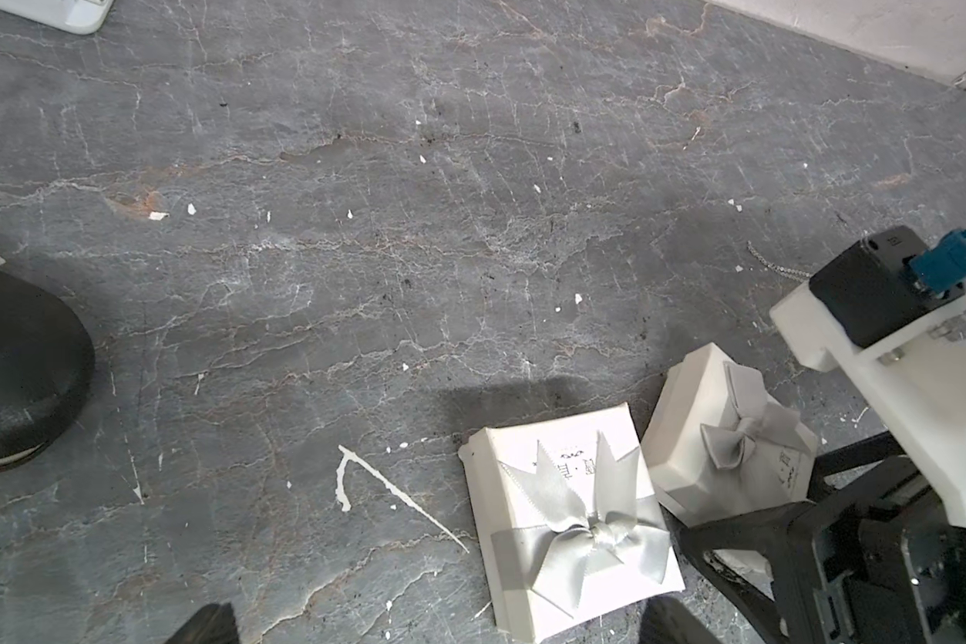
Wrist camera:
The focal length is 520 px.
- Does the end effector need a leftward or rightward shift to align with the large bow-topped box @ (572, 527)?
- Right, no doubt.
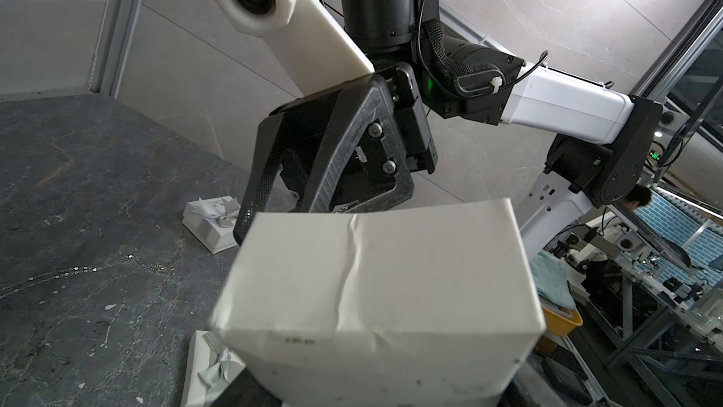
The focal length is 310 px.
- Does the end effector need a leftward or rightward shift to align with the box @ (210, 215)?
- Left, no doubt.
